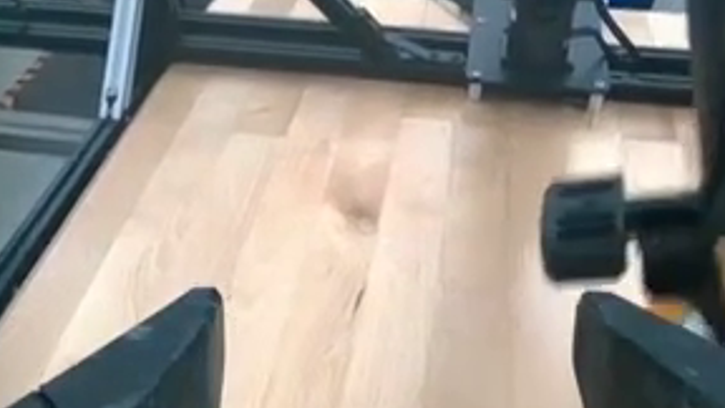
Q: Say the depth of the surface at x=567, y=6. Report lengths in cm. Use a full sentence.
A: The z-distance from the camera to the surface at x=567, y=6 is 71.2 cm.
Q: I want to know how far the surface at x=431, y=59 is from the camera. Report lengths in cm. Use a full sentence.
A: The z-distance from the camera to the surface at x=431, y=59 is 76.4 cm.
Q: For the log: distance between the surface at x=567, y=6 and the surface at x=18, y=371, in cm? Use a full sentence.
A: The distance from the surface at x=567, y=6 to the surface at x=18, y=371 is 52.3 cm.
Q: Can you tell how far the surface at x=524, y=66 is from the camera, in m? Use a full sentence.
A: From the viewpoint of this photo, the surface at x=524, y=66 is 0.748 m away.
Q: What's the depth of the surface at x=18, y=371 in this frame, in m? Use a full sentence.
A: The camera sees the surface at x=18, y=371 at a depth of 0.494 m.
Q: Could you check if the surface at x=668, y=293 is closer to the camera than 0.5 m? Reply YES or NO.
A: YES
